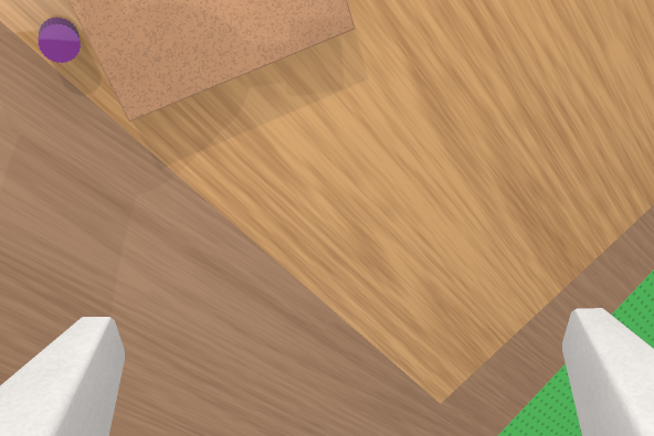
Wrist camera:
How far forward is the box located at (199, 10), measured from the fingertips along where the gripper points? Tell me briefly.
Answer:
Estimated 18.7 centimeters.
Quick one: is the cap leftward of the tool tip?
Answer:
yes
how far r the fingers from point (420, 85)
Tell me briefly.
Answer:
The gap is 25.7 centimeters.
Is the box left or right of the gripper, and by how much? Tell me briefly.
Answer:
Probably 5.9 centimeters left.
